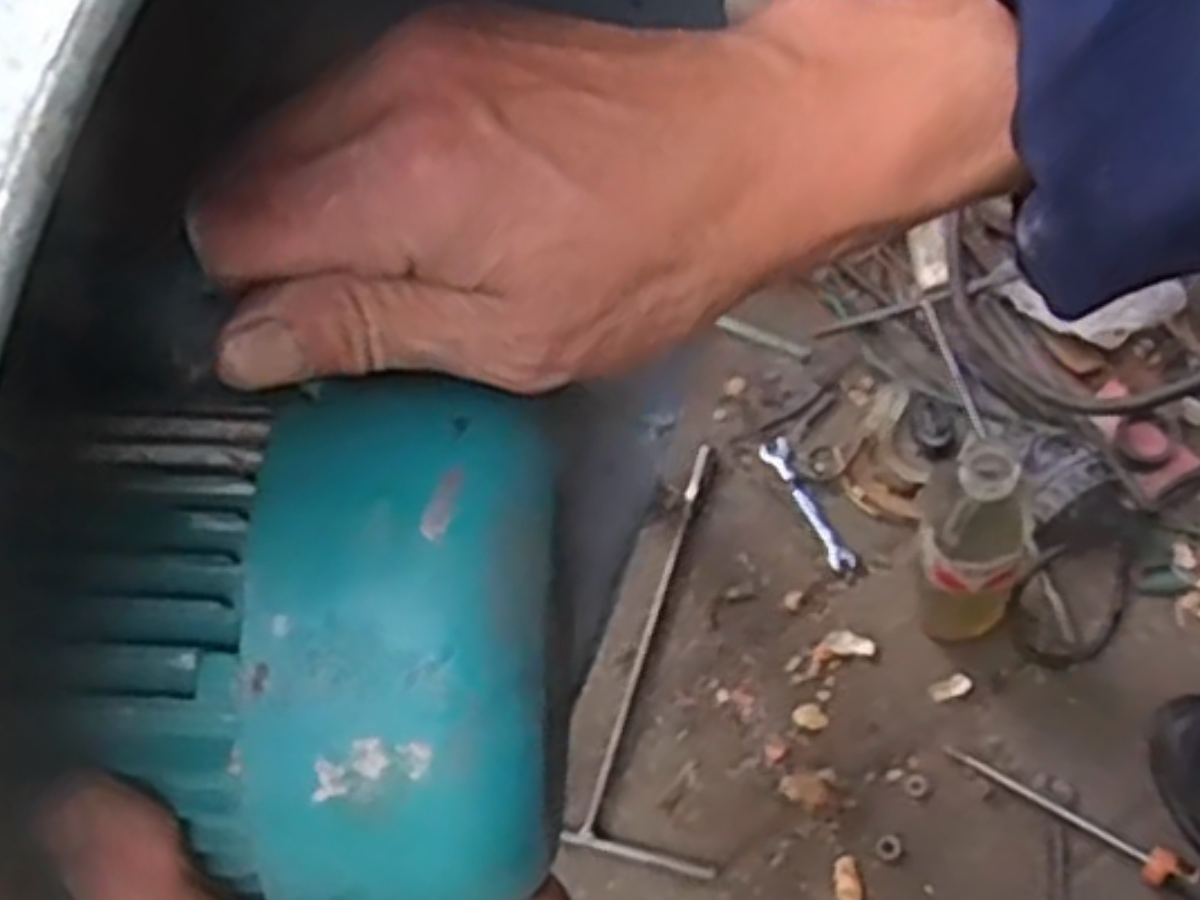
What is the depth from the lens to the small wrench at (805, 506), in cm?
104.2
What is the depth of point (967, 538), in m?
0.88
